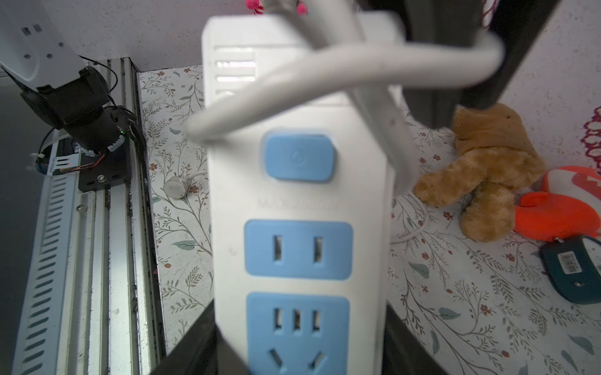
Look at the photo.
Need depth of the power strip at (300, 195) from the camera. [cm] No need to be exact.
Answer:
About 6 cm
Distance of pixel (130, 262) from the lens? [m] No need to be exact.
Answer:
About 0.30 m
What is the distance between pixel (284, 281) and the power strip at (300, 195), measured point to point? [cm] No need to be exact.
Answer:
About 3 cm
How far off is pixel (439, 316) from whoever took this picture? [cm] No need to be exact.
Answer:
About 30 cm
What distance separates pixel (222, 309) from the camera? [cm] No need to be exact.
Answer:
About 7 cm
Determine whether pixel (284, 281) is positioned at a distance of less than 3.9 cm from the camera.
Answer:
Nope
